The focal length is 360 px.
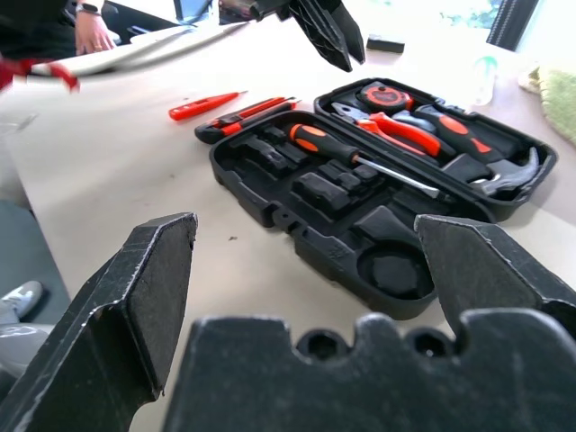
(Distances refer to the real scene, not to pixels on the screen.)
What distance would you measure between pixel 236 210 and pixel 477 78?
427mm

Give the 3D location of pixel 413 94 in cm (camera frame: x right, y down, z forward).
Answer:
(16.3, -15.4, 44.7)

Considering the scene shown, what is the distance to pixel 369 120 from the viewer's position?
39.2 cm

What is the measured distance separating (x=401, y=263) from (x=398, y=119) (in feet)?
0.663

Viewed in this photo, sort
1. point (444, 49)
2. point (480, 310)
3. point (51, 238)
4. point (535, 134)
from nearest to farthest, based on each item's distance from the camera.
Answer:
point (480, 310) → point (51, 238) → point (535, 134) → point (444, 49)

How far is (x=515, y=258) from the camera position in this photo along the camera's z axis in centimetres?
6.6

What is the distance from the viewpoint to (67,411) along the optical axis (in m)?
0.054

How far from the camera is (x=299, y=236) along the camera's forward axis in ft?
0.884

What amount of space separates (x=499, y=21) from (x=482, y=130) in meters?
0.644

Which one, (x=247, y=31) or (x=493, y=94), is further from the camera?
(x=247, y=31)

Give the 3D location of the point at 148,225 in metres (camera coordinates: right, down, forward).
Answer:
(-0.032, 0.002, 0.084)

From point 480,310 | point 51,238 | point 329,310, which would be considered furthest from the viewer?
point 51,238

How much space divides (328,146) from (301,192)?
6.4cm

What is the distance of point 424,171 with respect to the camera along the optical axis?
321 mm

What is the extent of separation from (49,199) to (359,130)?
0.310 metres

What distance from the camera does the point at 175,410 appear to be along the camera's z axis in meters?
0.042

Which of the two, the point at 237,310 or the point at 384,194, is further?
the point at 384,194

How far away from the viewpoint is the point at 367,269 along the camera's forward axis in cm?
25.9

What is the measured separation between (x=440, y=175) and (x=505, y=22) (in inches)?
29.86

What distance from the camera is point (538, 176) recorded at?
31.4 centimetres

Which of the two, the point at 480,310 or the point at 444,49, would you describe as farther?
the point at 444,49

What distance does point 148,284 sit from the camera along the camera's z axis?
2.61 inches

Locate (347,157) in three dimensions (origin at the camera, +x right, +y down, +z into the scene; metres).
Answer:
(0.059, -0.053, 0.330)
